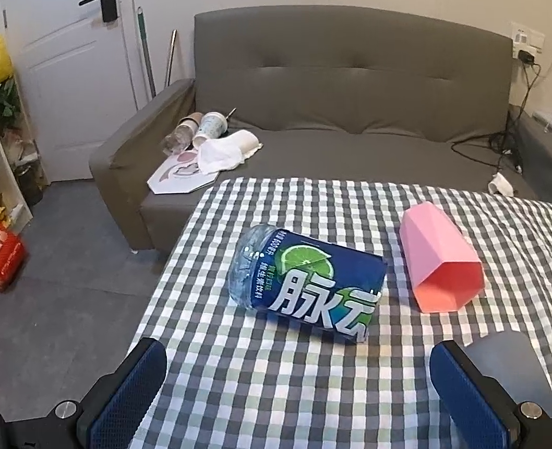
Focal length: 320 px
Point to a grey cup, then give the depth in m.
(513, 368), 0.140 m
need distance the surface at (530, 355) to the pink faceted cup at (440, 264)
0.099 m
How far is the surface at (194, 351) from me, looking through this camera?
0.238 m
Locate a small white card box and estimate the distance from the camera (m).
Not visible
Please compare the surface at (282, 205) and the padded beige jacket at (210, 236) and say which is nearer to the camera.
Not in view
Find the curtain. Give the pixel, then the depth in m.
Not in view
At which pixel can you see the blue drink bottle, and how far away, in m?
(310, 290), 0.214 m
